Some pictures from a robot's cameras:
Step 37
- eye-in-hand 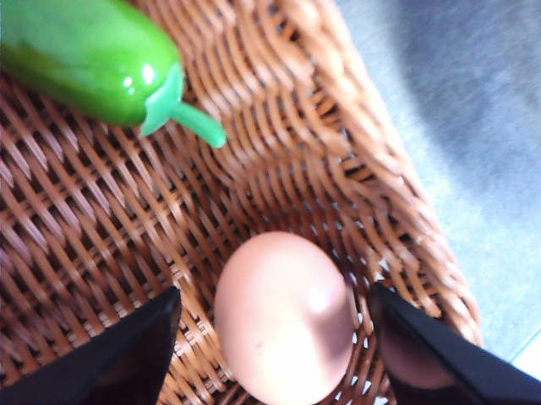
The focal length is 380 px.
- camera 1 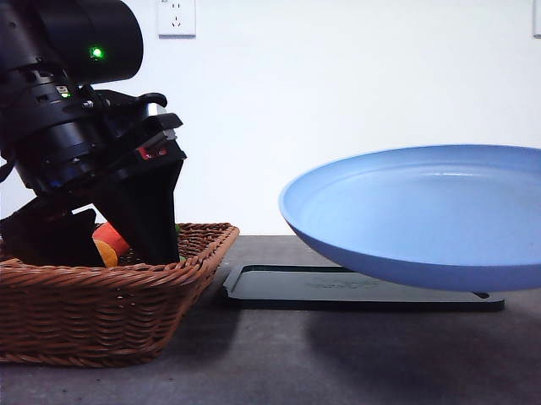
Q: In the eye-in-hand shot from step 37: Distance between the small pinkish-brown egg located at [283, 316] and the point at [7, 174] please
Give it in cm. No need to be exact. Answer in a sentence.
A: The direct distance between the small pinkish-brown egg located at [283, 316] and the point at [7, 174] works out to 9 centimetres.
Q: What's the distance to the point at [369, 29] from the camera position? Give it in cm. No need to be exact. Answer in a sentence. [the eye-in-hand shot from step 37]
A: The distance between the lens and the point at [369, 29] is 17 centimetres.
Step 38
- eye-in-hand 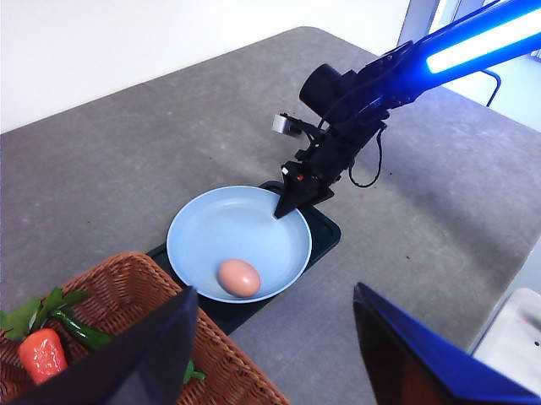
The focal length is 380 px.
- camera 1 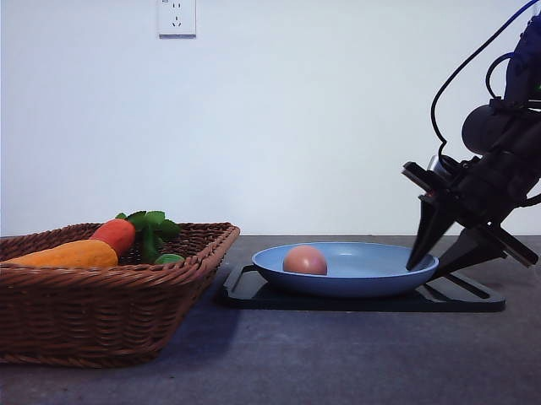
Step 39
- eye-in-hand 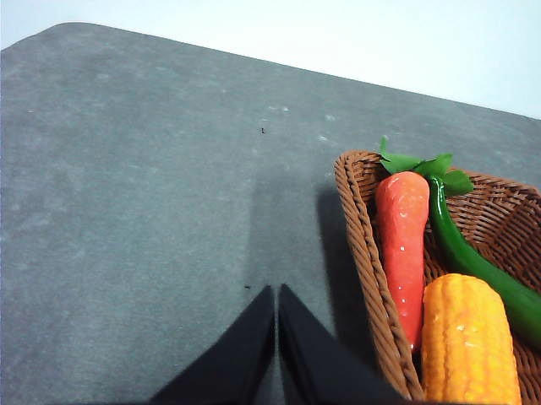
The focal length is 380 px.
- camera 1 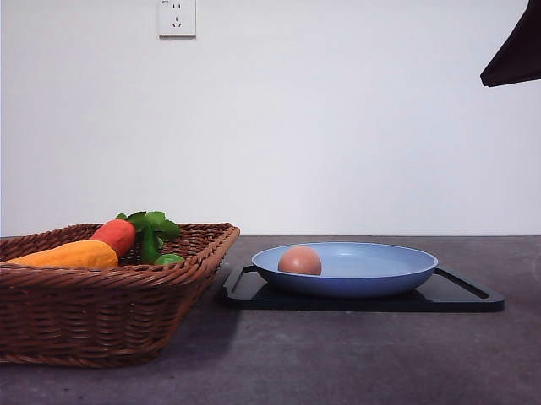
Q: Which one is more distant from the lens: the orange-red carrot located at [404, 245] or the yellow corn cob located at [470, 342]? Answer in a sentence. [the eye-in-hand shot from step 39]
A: For the orange-red carrot located at [404, 245] versus the yellow corn cob located at [470, 342], the deeper object is the orange-red carrot.
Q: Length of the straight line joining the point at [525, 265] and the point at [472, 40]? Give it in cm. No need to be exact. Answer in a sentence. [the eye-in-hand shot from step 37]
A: Going straight from the point at [525, 265] to the point at [472, 40] covers 13 centimetres.
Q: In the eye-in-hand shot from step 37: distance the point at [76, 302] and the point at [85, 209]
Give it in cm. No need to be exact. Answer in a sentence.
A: As the crow flies, the point at [76, 302] to the point at [85, 209] is 3 centimetres.
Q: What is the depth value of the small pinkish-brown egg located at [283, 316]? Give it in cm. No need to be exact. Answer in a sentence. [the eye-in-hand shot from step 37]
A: The camera sees the small pinkish-brown egg located at [283, 316] at a depth of 11 centimetres.
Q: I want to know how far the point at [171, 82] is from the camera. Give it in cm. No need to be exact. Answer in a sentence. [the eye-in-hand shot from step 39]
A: Seen from the camera, the point at [171, 82] lies at a depth of 53 centimetres.
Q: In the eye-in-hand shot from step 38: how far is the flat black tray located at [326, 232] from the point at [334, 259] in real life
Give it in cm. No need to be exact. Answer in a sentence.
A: The segment joining the point at [334, 259] and the flat black tray located at [326, 232] has a length of 5 centimetres.
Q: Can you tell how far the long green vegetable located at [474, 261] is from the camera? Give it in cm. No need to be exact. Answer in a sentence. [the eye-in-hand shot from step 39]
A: The long green vegetable located at [474, 261] lies at roughly 29 centimetres from the camera.
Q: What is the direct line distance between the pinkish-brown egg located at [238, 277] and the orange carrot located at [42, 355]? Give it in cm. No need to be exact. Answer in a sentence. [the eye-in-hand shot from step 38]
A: The real-world distance between the pinkish-brown egg located at [238, 277] and the orange carrot located at [42, 355] is approximately 22 centimetres.
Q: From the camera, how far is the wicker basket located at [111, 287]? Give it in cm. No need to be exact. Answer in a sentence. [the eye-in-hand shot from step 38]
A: The wicker basket located at [111, 287] lies at roughly 47 centimetres from the camera.
